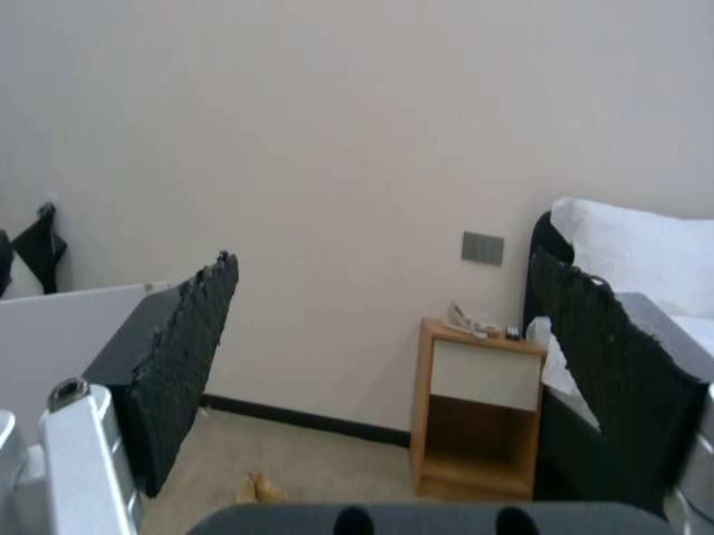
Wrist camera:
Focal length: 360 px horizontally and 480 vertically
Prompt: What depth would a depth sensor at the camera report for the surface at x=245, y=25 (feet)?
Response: 5.0 ft.

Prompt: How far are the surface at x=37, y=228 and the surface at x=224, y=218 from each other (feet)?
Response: 2.6 ft.

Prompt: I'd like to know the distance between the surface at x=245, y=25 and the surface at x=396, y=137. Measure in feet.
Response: 2.4 ft.

